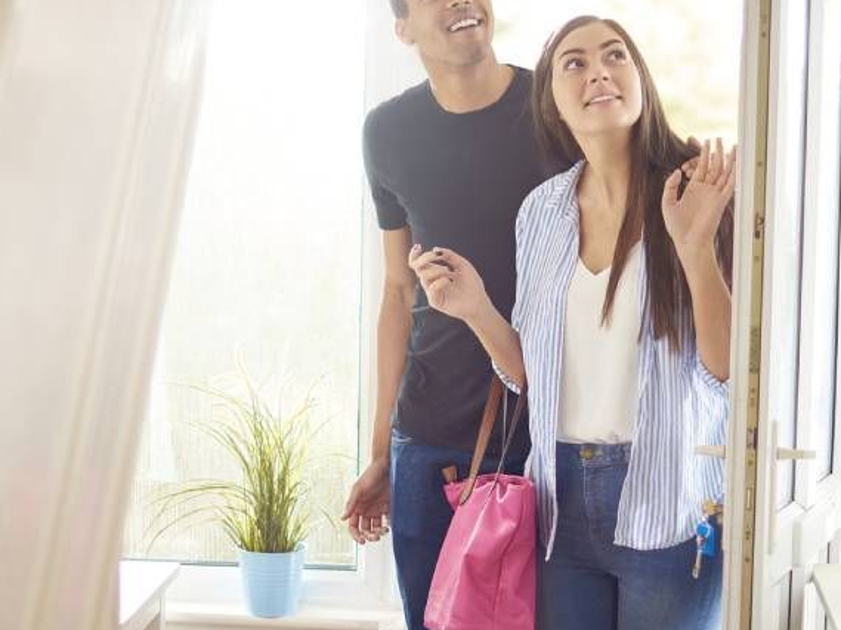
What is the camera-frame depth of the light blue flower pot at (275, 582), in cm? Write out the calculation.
Edges: (272, 552), (272, 620)
True size across the view ~ 13.9 cm
Apparent size = 620 - 552 = 68 px
Focal length ~ 1580 px
Depth = focal length * true size / apparent size = 1580 * 13.9 / 68 = 323.0 cm
